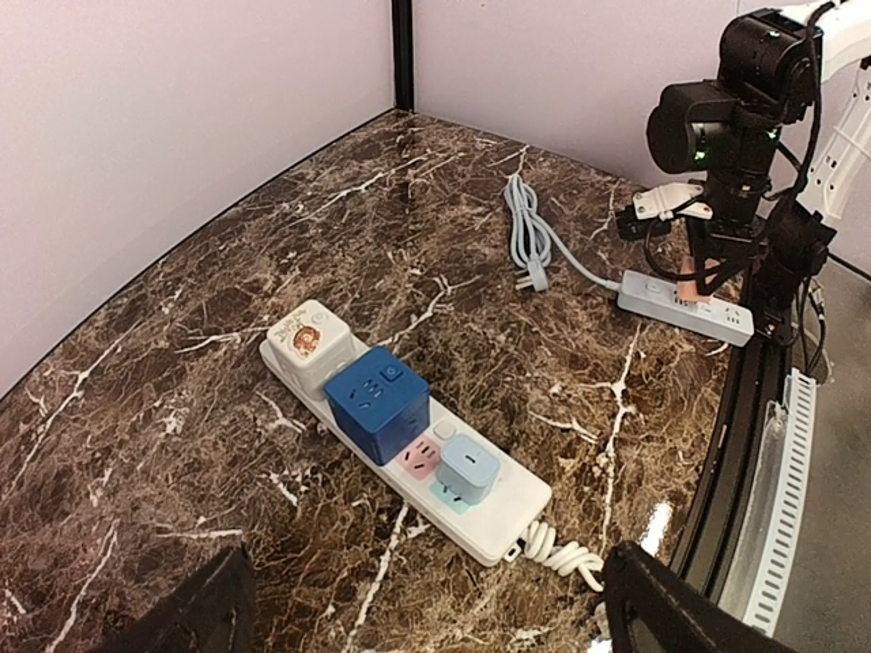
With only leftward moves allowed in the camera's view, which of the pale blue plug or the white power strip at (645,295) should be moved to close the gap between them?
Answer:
The white power strip
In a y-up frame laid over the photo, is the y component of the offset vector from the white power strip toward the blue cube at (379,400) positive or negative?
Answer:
Negative
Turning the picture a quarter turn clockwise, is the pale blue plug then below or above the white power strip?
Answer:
Above
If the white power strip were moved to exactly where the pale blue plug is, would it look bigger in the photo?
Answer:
Yes
